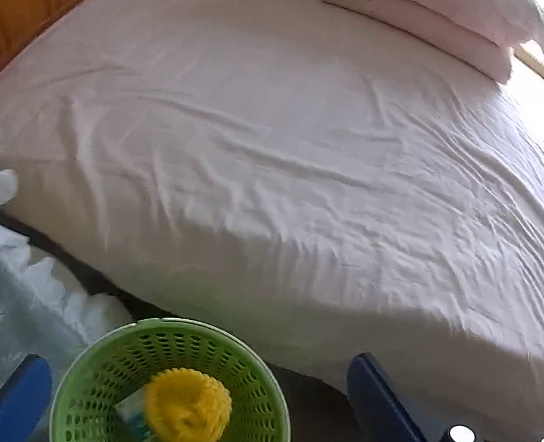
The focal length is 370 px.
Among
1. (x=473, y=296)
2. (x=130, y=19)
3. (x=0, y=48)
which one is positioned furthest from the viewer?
(x=130, y=19)

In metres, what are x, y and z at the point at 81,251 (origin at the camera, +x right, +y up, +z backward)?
(-0.281, -0.042, -0.489)

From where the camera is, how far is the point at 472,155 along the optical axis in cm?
70.5

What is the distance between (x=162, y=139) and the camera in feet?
1.81

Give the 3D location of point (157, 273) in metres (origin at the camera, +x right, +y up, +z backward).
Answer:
(-0.157, -0.071, -0.483)

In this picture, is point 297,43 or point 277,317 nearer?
point 277,317

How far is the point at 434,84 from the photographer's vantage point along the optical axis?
2.688ft

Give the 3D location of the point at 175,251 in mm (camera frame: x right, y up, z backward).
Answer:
(-129, -41, -480)

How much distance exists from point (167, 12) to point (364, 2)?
541 mm

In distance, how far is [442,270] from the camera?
52.7 cm

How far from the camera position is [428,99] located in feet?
2.53

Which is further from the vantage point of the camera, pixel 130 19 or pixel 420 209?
pixel 130 19

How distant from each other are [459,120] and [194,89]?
59.8 cm

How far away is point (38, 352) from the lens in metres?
0.36

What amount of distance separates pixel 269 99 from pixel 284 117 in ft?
0.16

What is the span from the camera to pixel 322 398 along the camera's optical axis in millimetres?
874

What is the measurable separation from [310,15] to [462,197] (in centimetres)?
59.4

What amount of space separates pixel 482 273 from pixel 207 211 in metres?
0.47

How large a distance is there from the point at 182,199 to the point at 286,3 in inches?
27.82

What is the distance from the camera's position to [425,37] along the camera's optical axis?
91.0 centimetres

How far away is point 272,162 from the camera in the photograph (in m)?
0.57

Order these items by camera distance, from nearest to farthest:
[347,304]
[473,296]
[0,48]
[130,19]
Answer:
1. [347,304]
2. [473,296]
3. [0,48]
4. [130,19]

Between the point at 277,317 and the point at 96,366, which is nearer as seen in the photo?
the point at 96,366
